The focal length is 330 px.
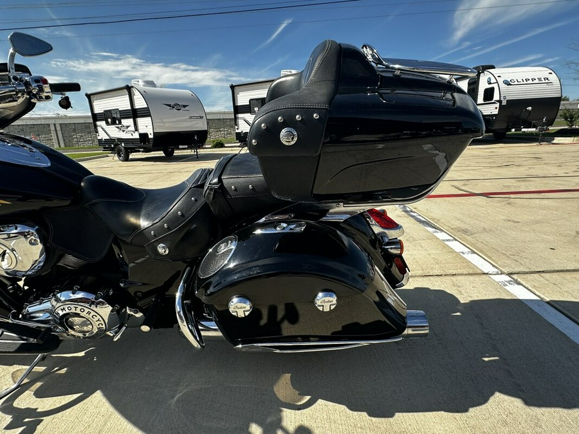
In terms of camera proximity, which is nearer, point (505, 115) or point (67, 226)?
point (67, 226)

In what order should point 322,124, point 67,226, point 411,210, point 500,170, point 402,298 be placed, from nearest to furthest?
1. point 322,124
2. point 67,226
3. point 402,298
4. point 411,210
5. point 500,170

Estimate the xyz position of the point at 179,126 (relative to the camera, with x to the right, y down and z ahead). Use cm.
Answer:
(-455, -376, 1372)

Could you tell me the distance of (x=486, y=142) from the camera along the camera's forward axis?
52.3ft

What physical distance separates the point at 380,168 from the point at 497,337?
1530mm

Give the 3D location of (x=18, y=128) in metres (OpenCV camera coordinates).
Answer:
(-20.59, -6.76, 25.19)

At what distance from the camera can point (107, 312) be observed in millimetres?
1701

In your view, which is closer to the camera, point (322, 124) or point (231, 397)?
point (322, 124)

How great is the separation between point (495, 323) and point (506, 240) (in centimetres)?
165

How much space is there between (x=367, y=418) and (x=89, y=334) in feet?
4.88

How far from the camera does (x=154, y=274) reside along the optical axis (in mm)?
1785

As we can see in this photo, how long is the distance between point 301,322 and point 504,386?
3.82 ft

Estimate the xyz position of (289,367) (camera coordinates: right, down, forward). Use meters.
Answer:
(0.00, 0.87, 1.92)

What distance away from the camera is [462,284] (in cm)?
270

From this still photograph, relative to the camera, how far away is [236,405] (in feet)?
5.53

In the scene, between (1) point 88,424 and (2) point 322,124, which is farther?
(1) point 88,424

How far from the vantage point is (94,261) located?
1.78 m

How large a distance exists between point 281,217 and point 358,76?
695mm

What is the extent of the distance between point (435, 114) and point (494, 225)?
11.0 feet

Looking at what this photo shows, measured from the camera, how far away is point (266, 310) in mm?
1495

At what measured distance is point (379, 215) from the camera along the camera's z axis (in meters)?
2.09

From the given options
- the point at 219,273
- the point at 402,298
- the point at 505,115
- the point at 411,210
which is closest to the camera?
the point at 219,273

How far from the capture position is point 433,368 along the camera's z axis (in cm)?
186
